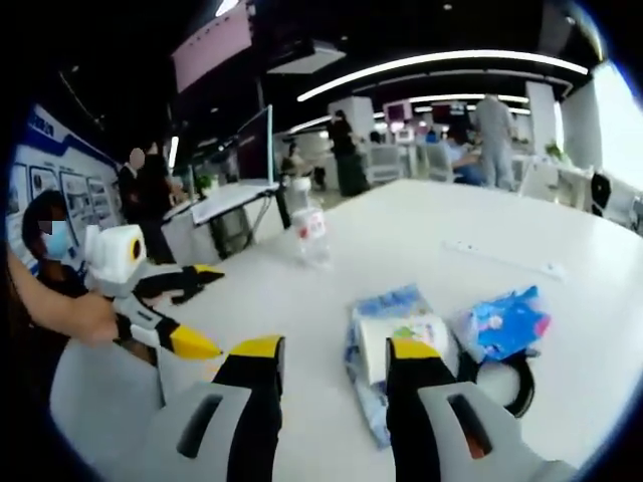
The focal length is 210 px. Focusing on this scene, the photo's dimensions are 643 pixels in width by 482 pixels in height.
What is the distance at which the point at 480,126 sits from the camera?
171.3 centimetres

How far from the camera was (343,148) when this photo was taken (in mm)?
3418

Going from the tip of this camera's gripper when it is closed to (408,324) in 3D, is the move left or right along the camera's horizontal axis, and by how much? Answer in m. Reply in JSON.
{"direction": "right", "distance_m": 0.060}

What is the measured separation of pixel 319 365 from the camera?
23.0 centimetres

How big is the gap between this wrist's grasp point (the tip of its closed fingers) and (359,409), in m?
0.12

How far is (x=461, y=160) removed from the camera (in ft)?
6.35

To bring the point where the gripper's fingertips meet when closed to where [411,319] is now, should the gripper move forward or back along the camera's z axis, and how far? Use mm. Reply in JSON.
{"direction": "forward", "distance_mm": 59}

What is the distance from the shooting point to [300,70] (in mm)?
2600

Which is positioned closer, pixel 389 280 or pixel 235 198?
pixel 389 280

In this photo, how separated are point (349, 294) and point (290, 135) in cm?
507.5

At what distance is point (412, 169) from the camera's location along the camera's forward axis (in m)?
3.48

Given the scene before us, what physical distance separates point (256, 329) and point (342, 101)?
5782mm

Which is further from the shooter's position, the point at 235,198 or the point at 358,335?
the point at 235,198

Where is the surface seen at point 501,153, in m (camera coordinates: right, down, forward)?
(1.940, -1.038, 1.689)

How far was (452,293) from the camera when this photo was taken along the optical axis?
29.0 cm

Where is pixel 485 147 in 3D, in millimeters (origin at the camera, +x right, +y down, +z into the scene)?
(1768, -1114, 1790)

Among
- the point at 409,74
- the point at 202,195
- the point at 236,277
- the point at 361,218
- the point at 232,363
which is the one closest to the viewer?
the point at 232,363

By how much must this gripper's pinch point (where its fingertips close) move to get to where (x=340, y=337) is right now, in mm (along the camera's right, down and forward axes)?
(-1, 71, 137)

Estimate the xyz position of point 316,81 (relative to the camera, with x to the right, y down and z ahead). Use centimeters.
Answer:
(-34.3, -354.4, 365.2)

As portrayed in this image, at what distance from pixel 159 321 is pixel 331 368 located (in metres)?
0.20

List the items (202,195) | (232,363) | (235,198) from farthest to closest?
1. (202,195)
2. (235,198)
3. (232,363)

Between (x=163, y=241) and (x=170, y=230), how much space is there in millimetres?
137

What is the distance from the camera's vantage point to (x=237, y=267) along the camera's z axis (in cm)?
49.3

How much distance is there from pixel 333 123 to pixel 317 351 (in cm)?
372.5

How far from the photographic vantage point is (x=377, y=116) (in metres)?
4.80

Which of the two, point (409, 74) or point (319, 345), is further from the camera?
point (409, 74)

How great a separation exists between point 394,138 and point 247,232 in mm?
2788
